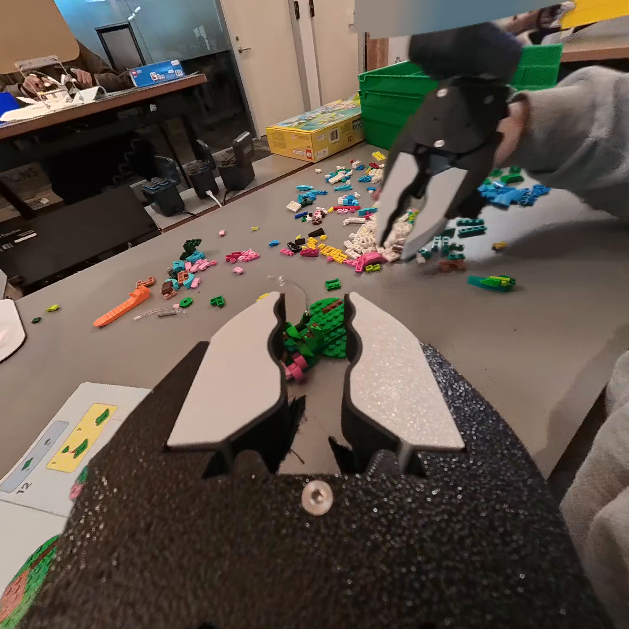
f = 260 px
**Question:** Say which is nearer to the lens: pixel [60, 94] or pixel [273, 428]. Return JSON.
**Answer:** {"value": "pixel [273, 428]"}

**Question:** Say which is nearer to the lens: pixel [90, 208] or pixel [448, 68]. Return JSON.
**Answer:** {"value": "pixel [448, 68]"}

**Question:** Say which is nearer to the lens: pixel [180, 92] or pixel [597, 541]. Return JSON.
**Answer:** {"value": "pixel [597, 541]"}

